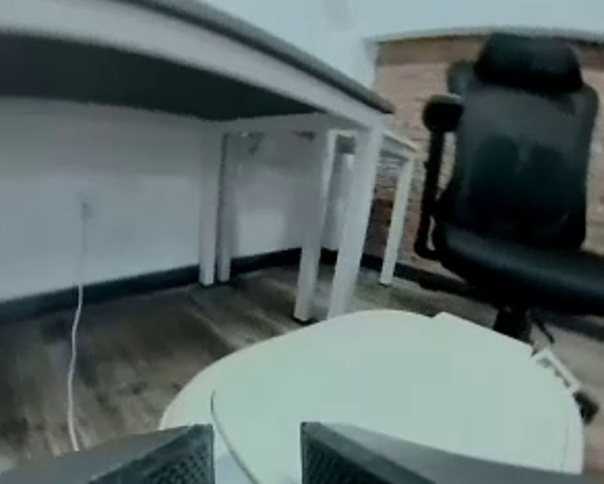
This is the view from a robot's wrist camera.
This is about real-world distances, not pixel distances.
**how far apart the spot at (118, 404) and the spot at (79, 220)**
0.682 m.

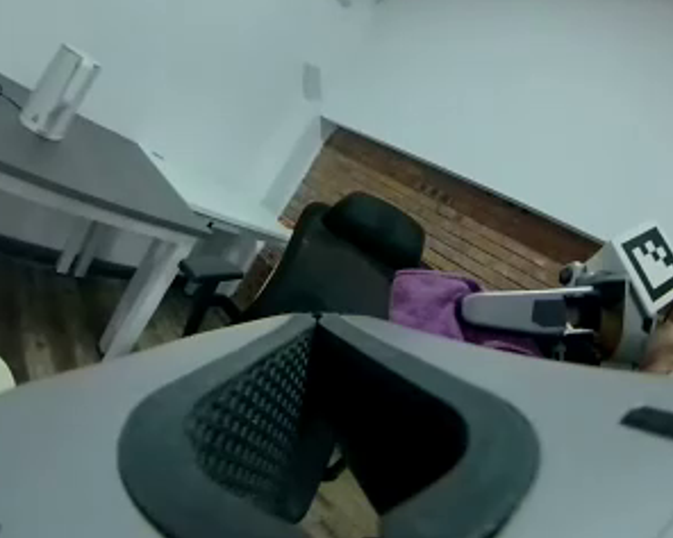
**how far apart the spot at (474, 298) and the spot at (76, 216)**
1.752 m.

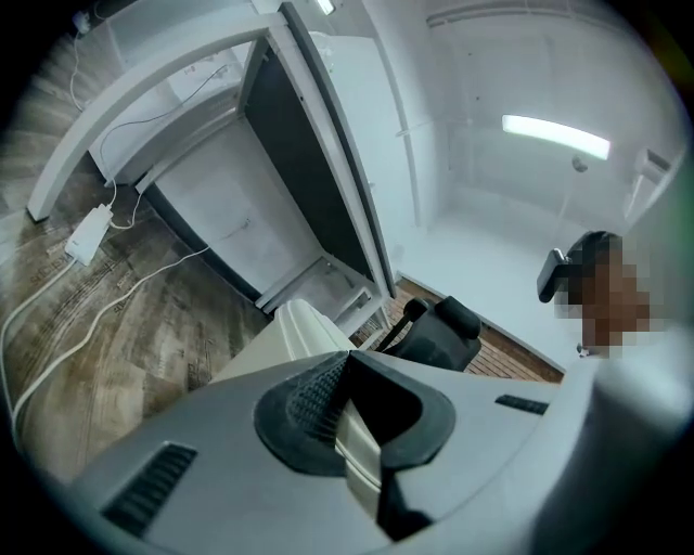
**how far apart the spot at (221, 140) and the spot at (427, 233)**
2.592 m.

